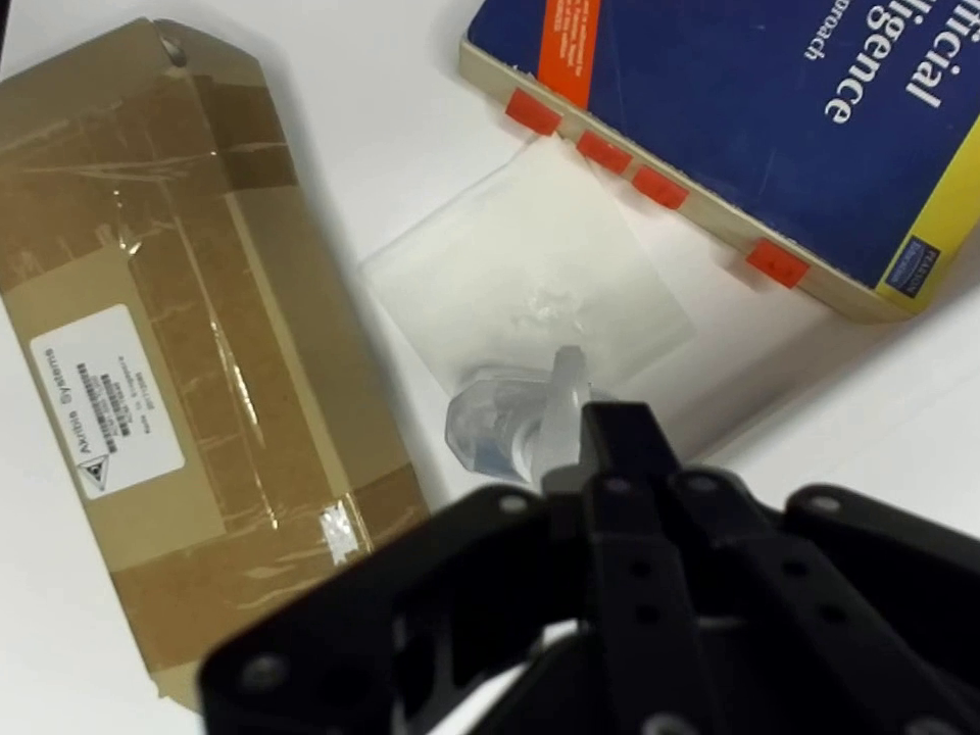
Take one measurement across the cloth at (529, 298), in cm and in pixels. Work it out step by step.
Physical size ≈ 12.5 cm
Edges: (428, 369), (630, 228)
Size in pixels = sqrt((630 - 428)^2 + (369 - 228)^2) = 246 px
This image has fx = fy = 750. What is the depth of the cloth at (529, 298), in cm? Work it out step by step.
Distance from the camera = focal length * physical size / size in pixels = 750 * 12.5 / 246 = 38.1 cm
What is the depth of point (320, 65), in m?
0.375
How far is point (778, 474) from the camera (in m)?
0.264
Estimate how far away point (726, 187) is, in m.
0.338
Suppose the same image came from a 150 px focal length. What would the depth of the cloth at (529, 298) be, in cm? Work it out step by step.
Distance from the camera = focal length * physical size / size in pixels = 150 * 12.5 / 246 = 7.6 cm
